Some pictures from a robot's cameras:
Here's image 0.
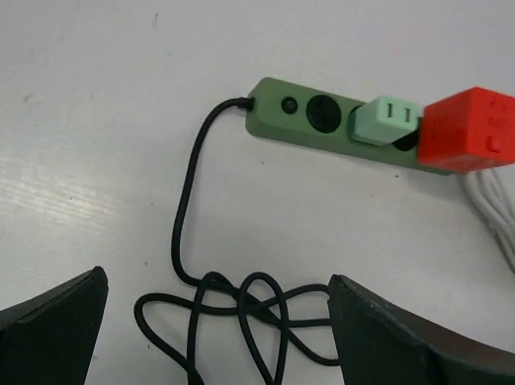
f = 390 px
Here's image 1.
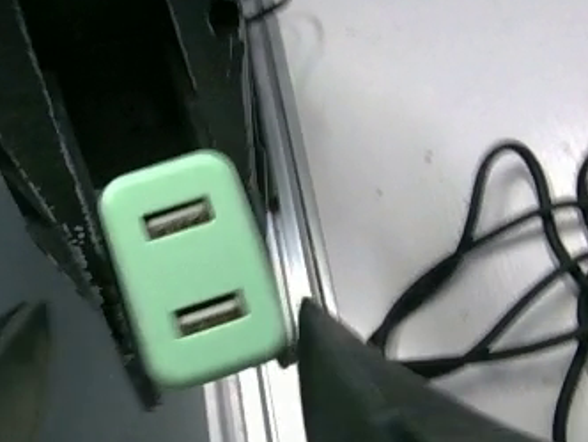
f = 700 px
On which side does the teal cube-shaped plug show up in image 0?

right

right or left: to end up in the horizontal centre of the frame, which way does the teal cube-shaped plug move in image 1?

right

